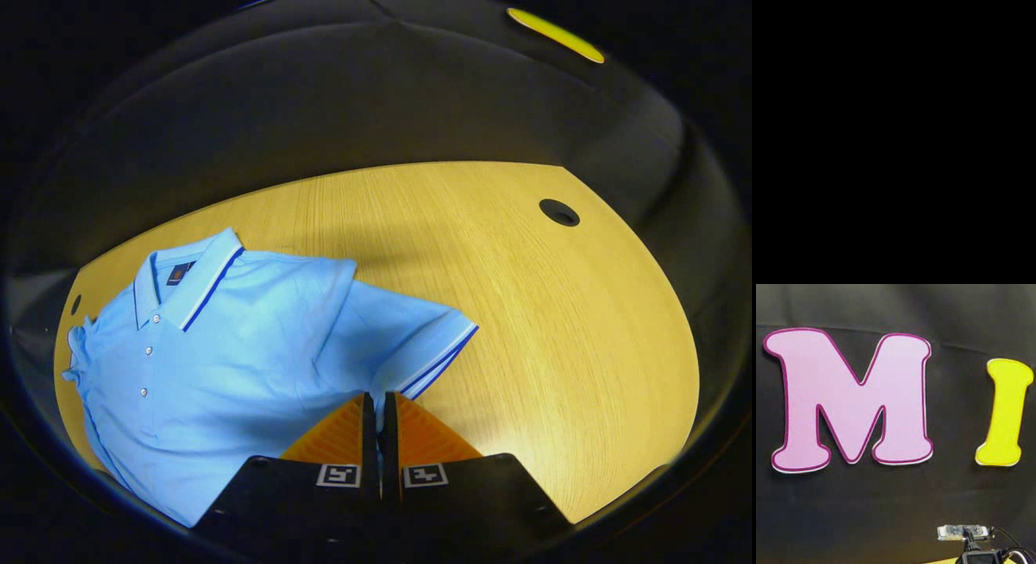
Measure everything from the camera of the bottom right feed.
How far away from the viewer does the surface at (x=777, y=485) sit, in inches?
Approximately 22.4 in
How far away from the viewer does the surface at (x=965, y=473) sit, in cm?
Approximately 78.0 cm
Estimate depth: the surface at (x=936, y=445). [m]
Approximately 0.727 m
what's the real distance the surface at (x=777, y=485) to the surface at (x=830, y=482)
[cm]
Approximately 10.9 cm
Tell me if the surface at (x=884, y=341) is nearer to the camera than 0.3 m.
No
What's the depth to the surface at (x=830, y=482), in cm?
Approximately 61.8 cm
